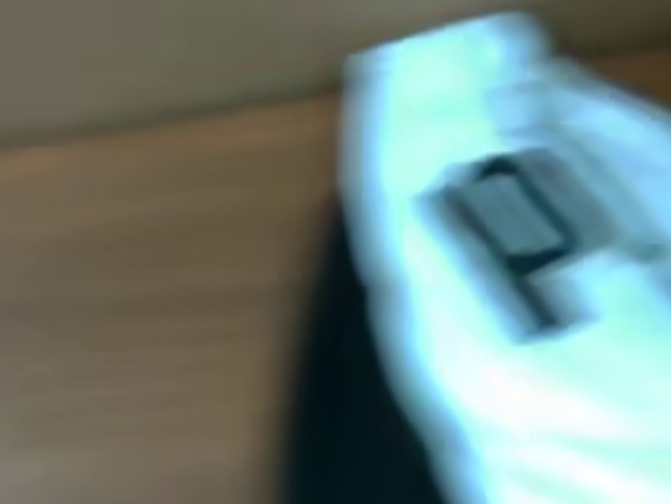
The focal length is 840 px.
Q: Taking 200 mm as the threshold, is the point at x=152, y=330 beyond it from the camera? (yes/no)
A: Yes
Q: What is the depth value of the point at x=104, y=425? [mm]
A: 343 mm
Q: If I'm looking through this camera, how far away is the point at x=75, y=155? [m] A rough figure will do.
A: 0.42 m
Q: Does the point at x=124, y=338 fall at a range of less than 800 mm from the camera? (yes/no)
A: Yes
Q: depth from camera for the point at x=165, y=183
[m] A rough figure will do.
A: 0.41 m
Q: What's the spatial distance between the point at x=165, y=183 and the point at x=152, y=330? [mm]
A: 80 mm
